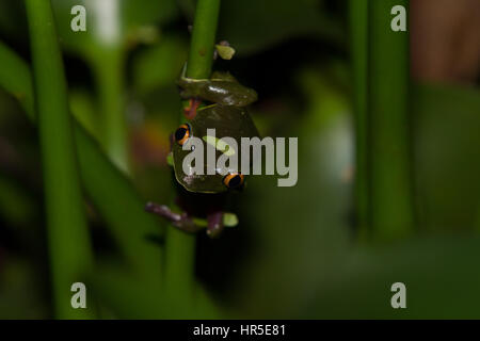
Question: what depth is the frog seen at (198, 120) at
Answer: 21.3 cm

